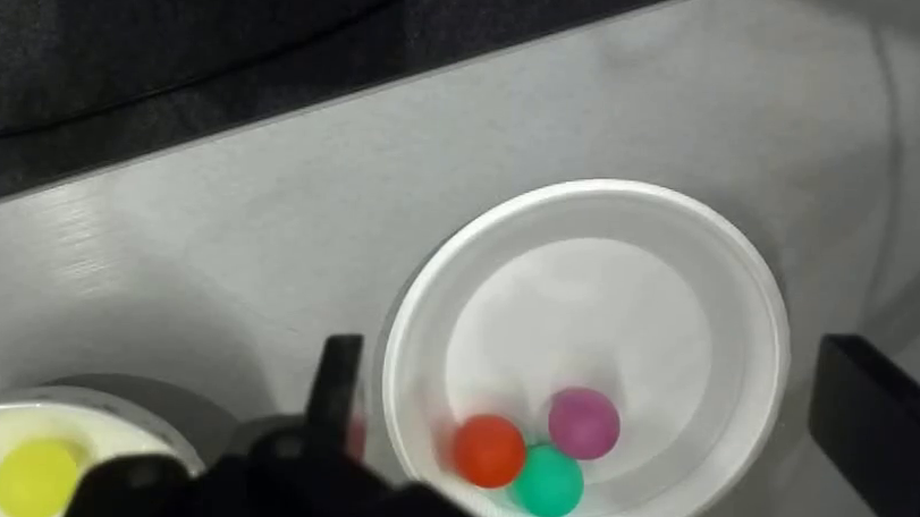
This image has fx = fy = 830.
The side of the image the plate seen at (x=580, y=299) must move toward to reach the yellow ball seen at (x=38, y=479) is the left.
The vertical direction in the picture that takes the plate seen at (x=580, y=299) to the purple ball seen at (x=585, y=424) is down.
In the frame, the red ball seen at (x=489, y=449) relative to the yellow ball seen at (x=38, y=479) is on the right.
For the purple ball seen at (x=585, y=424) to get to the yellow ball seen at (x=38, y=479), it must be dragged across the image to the left.
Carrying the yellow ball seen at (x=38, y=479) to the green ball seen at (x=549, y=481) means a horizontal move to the right in the frame.
